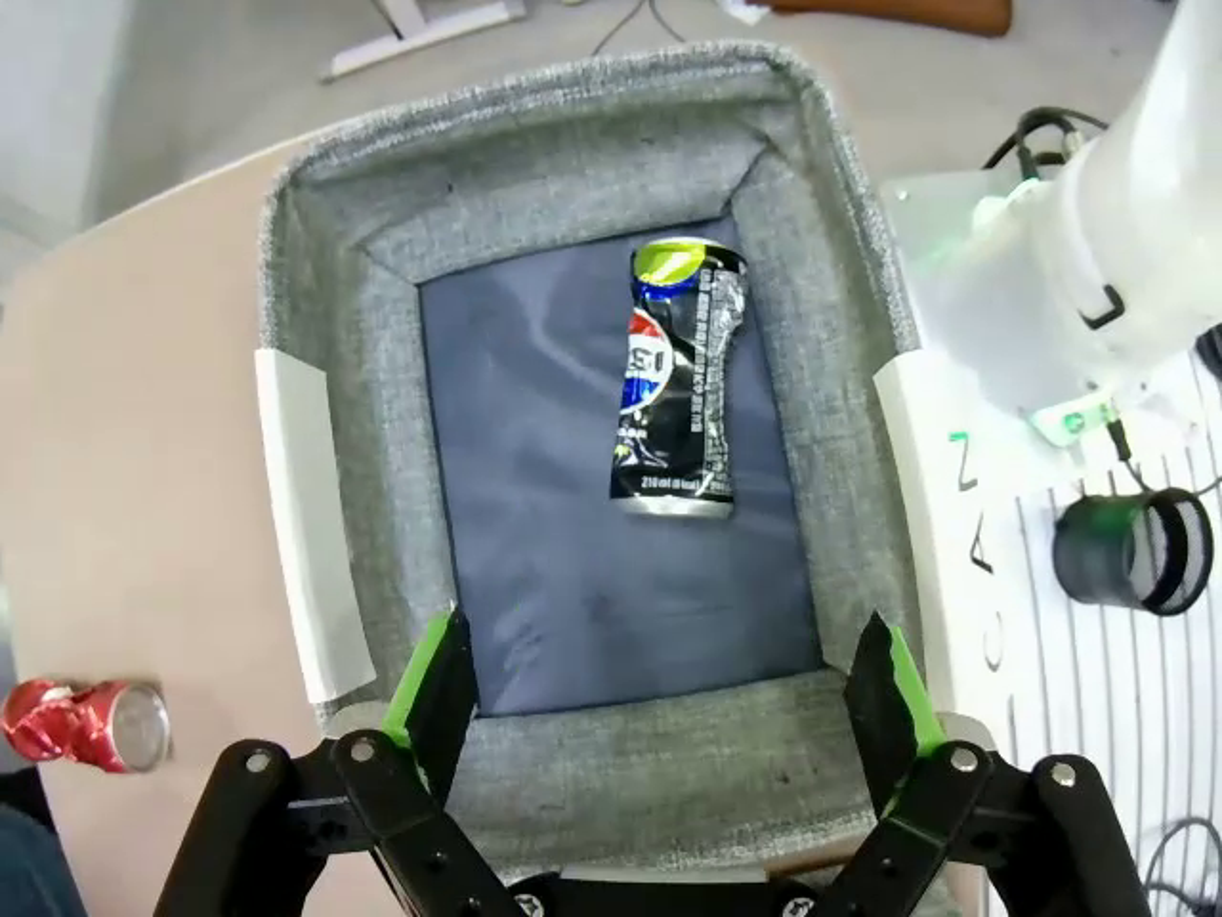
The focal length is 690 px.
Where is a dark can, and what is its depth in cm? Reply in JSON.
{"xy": [674, 375], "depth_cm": 27.2}
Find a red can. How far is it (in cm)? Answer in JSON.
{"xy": [84, 725], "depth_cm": 28.8}
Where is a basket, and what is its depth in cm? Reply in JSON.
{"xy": [573, 117], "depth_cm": 25.1}
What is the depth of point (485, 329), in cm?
32.2
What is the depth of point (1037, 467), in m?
0.425
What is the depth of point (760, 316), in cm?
30.2
